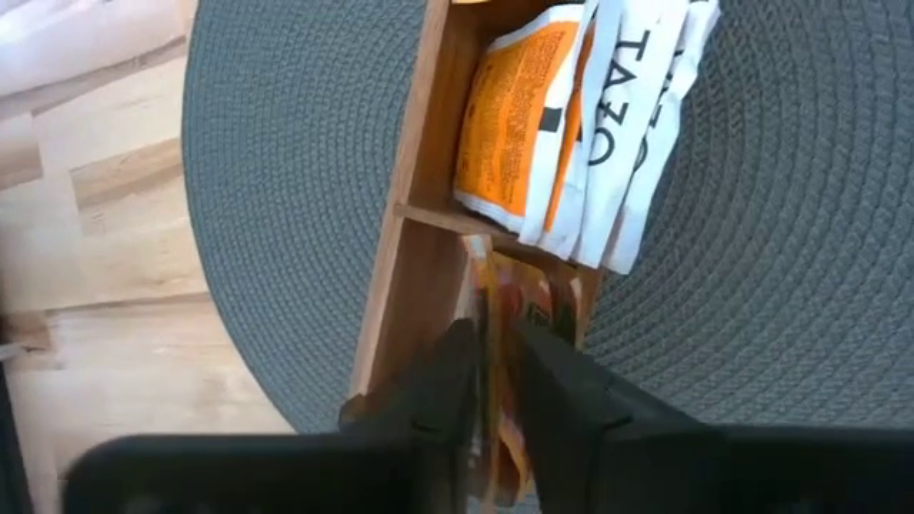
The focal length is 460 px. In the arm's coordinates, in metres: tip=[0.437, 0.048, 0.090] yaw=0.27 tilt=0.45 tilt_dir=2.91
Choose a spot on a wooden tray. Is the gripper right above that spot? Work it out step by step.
Wooden tray: at (420, 259)
Spot straight below the gripper: (567, 273)
Gap right in the image ≈ -0.052 m
Gap up in the image ≈ 0.008 m
Image right, in the arm's axes = (cos(yaw), sin(yaw)) = (cos(0.27), sin(0.27)) = (0.964, 0.267)
Image up, in the arm's axes = (-sin(yaw), cos(yaw)) = (-0.267, 0.964)
Move = gap right · image right + gap up · image up = -0.052 · (0.964, 0.267) + 0.008 · (-0.267, 0.964) = (-0.052, -0.006) m
Target = tip + move = (0.437, 0.048) + (-0.052, -0.006) = (0.385, 0.042) m
Length of the move = √((-0.052)² + (-0.006)²) = 0.052 m
Lined up (within 0.02 m)? 0.052 ≥ 0.02, so no
